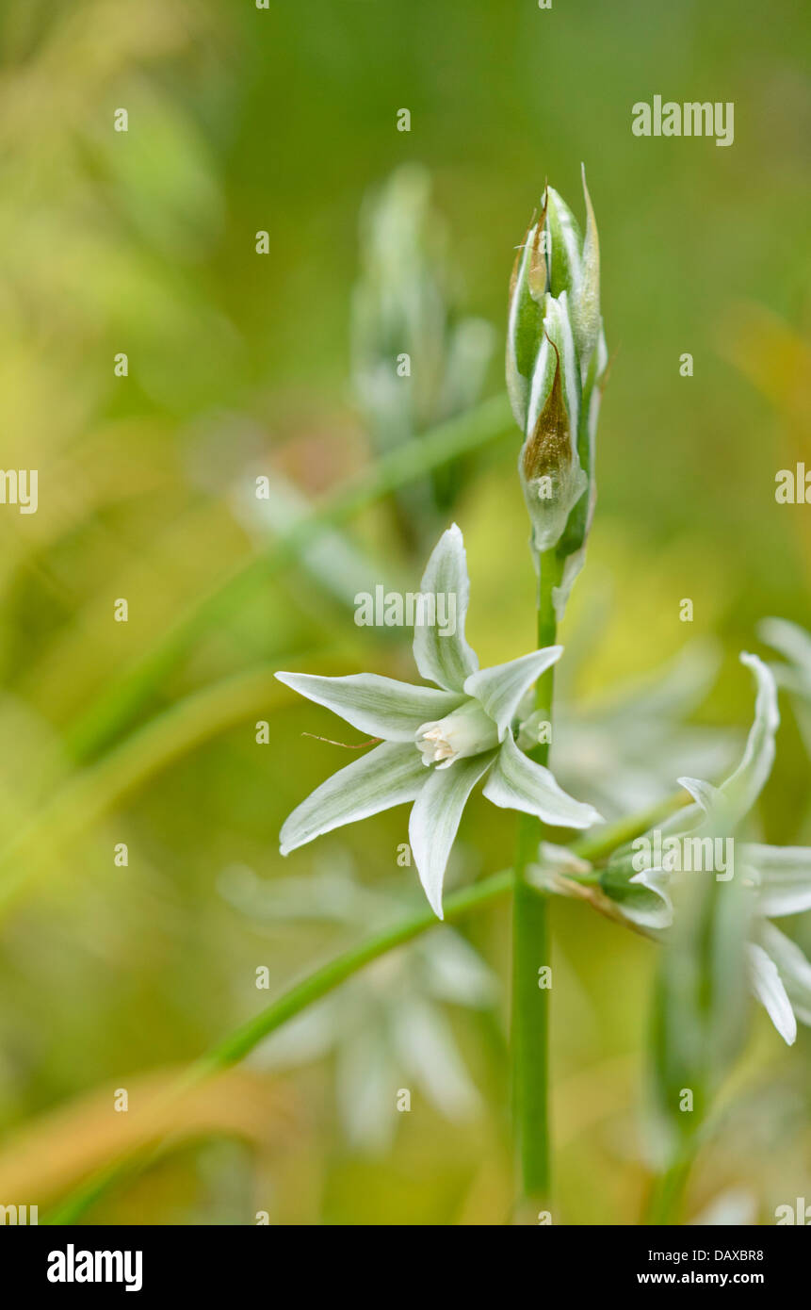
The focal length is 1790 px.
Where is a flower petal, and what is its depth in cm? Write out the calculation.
Pixel: (375, 701)
Edges: (279, 680), (448, 712)
Apparent span = √((448 - 279)² + (712 - 680)²) = 172 px
True span ≈ 2.0 cm
Distance from the camera = focal length × true span / apparent span = 1790 × 2.0 / 172 = 20.8 cm
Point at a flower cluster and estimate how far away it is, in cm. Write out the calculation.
Pixel: (559, 376)
Edges: (550, 188), (559, 615)
Apparent span = √((559 - 550)² + (615 - 188)²) = 427 px
True span ≈ 4.8 cm
Distance from the camera = focal length × true span / apparent span = 1790 × 4.8 / 427 = 20.1 cm
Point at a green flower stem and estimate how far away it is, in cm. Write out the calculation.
Pixel: (532, 956)
Edges: (532, 1206), (548, 551)
Apparent span = √((548 - 532)² + (1206 - 551)²) = 655 px
True span ≈ 7.7 cm
Distance from the camera = focal length × true span / apparent span = 1790 × 7.7 / 655 = 21.0 cm
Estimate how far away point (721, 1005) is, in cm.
19.3
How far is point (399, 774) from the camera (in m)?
0.213
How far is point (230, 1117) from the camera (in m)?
0.264
